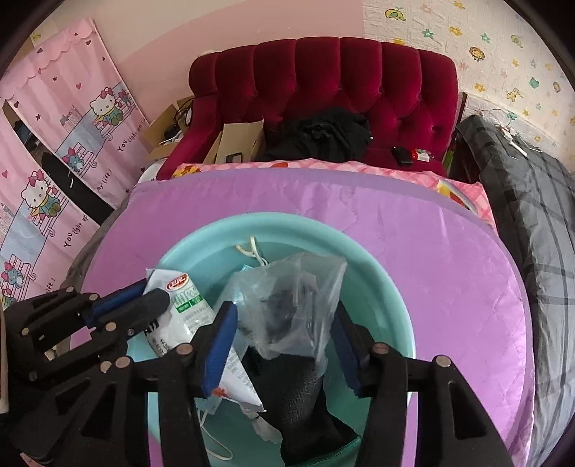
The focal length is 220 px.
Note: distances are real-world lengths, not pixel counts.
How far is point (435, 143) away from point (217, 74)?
1.05 meters

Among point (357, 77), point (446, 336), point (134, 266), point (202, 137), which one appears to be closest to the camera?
point (446, 336)

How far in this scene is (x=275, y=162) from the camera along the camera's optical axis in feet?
1.40

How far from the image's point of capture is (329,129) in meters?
0.71

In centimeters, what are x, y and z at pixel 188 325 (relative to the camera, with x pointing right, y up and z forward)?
(-6.7, -5.4, 13.9)

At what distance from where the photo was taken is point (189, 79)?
0.77 meters

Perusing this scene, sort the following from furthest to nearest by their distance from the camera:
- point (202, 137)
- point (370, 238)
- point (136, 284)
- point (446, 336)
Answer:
point (202, 137), point (370, 238), point (446, 336), point (136, 284)

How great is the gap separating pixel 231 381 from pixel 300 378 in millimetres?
56

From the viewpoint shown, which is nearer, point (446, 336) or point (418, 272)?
point (446, 336)

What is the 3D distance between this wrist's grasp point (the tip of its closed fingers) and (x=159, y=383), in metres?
0.09

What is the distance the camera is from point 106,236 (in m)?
0.37

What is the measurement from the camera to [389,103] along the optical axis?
0.70 metres

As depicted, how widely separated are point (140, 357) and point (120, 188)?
4.247ft

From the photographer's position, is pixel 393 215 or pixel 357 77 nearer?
pixel 393 215

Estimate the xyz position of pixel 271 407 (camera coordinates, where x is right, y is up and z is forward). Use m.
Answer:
(-0.010, -0.125, 0.141)

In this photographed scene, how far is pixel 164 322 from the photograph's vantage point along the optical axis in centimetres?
12.9

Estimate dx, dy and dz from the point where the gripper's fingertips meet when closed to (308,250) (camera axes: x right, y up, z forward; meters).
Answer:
(0.022, 0.035, 0.080)

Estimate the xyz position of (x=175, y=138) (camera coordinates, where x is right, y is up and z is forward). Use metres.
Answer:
(-0.561, 0.570, 0.940)

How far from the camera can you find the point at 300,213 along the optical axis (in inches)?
12.50

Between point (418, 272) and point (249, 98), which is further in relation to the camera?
point (249, 98)

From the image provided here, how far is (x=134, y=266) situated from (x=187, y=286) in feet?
0.87

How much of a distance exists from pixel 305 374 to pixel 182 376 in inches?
4.74

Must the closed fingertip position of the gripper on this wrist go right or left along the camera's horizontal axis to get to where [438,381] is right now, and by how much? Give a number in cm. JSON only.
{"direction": "right", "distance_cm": 5.6}

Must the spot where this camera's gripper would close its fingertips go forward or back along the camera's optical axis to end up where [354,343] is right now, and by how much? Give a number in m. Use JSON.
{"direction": "back", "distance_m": 0.046}

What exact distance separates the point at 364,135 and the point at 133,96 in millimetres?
1444

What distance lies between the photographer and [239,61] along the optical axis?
0.70 metres

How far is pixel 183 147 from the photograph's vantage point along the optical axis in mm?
818
